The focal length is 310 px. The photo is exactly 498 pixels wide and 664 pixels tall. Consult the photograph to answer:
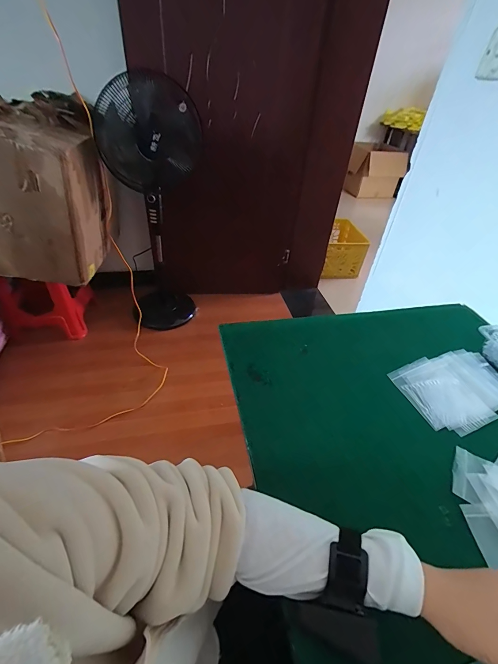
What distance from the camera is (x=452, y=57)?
2.365ft

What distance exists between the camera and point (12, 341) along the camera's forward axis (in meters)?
1.470

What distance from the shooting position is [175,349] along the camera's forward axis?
1613 mm

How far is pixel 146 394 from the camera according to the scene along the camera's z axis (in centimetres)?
138.6

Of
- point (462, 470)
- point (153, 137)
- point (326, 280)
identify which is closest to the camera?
point (462, 470)

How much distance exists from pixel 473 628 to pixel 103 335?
65.08 inches

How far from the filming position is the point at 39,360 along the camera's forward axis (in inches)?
57.23

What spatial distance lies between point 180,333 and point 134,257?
493mm

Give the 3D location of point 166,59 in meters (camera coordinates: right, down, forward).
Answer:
(-0.283, -0.931, 1.070)

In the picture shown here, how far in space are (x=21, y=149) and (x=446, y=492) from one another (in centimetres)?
137.1

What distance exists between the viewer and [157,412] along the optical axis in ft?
4.398

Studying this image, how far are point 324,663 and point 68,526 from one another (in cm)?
36.6

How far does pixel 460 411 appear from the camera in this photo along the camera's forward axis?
1.666 ft

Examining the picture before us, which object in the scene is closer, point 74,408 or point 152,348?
point 74,408

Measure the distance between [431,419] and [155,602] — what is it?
446mm

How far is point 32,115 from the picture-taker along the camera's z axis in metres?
1.056

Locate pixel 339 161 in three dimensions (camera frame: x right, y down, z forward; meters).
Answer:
(0.500, -0.945, 1.731)

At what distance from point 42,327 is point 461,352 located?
1697mm

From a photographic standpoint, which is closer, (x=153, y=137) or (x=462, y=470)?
(x=462, y=470)

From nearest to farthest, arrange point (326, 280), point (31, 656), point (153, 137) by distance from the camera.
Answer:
point (31, 656), point (153, 137), point (326, 280)

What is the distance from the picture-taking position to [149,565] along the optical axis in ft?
0.814

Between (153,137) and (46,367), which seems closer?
(153,137)

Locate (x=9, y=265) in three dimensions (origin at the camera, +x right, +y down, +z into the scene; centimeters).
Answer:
(-95.4, -26.7, 124.7)
